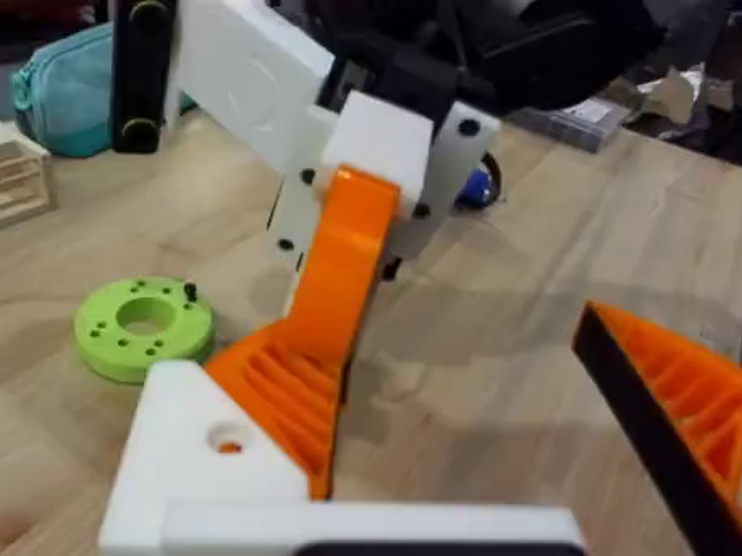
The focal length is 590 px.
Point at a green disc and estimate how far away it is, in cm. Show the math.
Location: (141, 324)
Endpoints: (75, 330), (212, 330)
Size in pixels = 212 − 75 = 137 px
True size ≈ 8.5 cm
Distance = focal length × true size ÷ size in pixels = 590 × 8.5 ÷ 137 = 36.6 cm
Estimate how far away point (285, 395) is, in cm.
12.2
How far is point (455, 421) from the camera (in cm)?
37.9
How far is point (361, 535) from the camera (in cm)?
8.1
